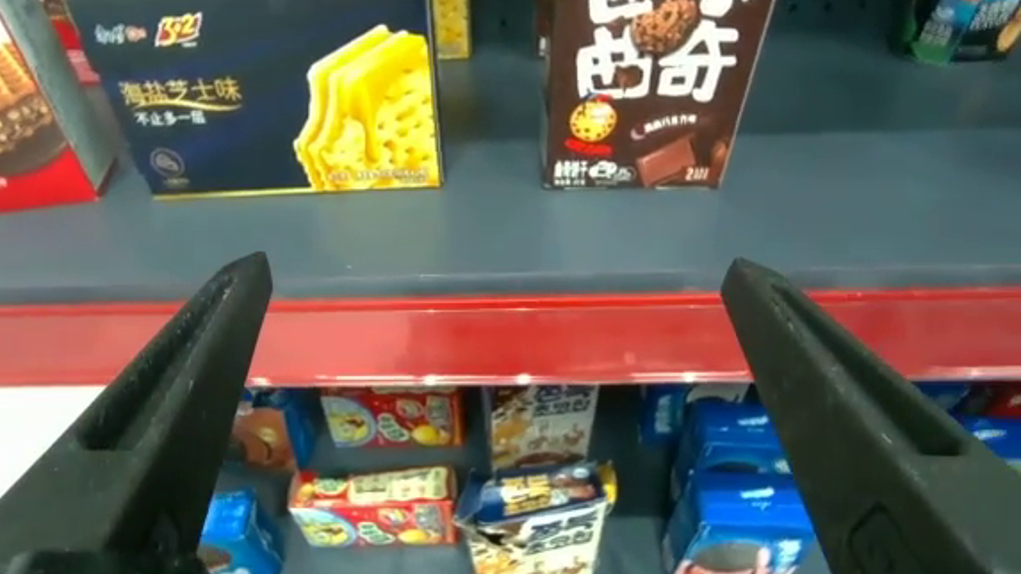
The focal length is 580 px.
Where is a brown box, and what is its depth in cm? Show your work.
Location: (654, 50)
Edges: (549, 84), (747, 84)
Span in pixels = 747 - 549 = 198 px
Real span ≈ 8.9 cm
Depth = focal length · real span / span in pixels = 580 · 8.9 / 198 = 26.1 cm
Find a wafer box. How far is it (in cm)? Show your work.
Location: (266, 75)
Edges: (105, 91), (433, 78)
Span in pixels = √((433 - 105)² + (91 - 78)²) = 328 px
Real span ≈ 15.9 cm
Depth = focal length · real span / span in pixels = 580 · 15.9 / 328 = 28.1 cm
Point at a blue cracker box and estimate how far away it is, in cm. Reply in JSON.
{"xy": [239, 549], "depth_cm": 52.7}
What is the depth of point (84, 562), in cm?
6.3
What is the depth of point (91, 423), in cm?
8.0
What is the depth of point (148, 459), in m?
0.076
